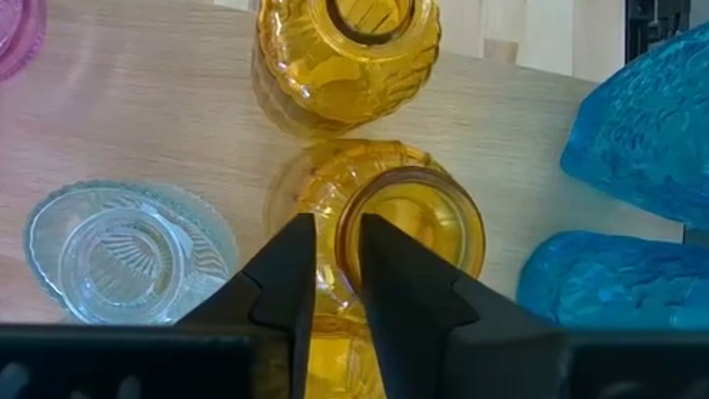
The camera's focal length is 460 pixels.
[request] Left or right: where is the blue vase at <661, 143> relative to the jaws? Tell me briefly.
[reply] Looks like right.
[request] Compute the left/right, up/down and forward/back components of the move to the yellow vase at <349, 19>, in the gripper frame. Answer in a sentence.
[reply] It's 3 mm right, 47 mm up and 32 mm forward.
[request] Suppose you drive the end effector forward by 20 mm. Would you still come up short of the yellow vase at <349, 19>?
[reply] yes
